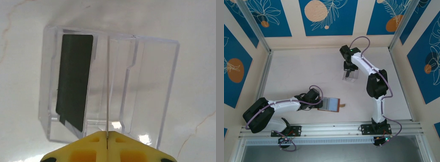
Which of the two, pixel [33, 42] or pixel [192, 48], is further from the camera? pixel [192, 48]
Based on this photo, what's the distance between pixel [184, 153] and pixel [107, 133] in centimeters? approximately 19.7 cm
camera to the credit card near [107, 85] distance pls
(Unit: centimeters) approximately 19.7 cm
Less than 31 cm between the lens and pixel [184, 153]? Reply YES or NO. YES
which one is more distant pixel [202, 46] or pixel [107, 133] pixel [202, 46]
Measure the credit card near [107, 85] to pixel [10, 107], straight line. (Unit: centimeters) approximately 11.3 cm
